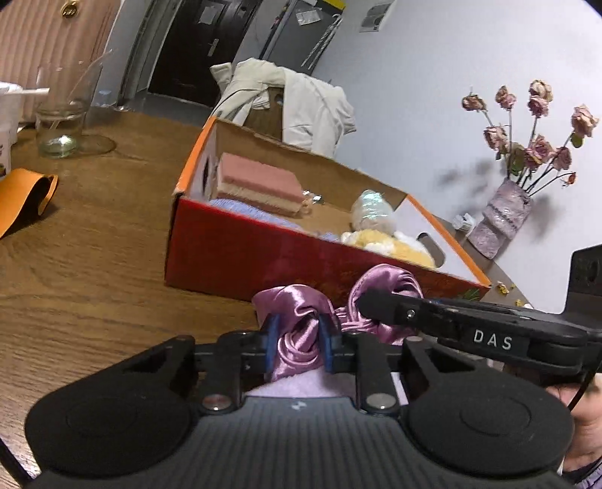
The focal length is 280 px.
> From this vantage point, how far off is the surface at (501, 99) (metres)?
0.57 m
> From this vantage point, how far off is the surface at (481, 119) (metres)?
0.85 m
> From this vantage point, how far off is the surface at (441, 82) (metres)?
1.05 m
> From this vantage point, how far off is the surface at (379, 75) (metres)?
1.51 m
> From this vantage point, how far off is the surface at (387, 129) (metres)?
1.38 m
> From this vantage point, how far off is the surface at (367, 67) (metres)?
1.64 m
